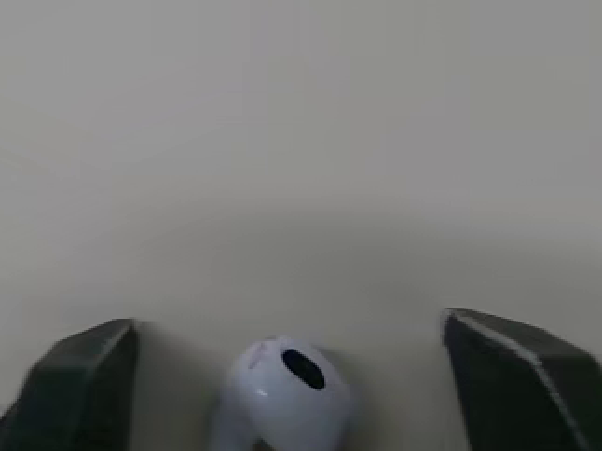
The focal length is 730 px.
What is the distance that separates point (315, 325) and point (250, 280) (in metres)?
0.011

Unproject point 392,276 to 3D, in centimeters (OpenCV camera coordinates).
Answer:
(1.3, 0.7, 10.4)

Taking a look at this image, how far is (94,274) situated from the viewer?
10.1cm

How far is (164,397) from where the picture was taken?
0.095 m

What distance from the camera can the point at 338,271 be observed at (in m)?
0.104

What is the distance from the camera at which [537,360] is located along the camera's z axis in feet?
0.256

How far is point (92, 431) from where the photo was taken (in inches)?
2.80

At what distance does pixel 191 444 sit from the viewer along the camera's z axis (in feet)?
0.307

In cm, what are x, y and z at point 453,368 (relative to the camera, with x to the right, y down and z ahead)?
(2.0, 1.9, 9.8)

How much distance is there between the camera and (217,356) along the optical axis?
0.098 m

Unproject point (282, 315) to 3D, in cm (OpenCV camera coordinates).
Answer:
(-0.3, 1.3, 10.1)

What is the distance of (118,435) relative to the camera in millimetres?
84

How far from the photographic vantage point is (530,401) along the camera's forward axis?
77mm
